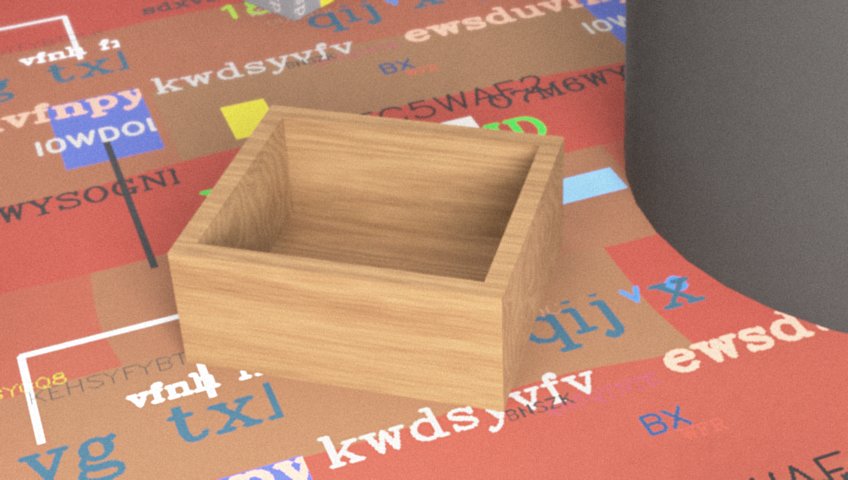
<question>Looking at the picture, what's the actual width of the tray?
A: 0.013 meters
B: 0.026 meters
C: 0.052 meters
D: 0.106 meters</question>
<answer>D: 0.106 meters</answer>
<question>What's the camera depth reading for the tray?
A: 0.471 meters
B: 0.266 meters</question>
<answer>A: 0.471 meters</answer>
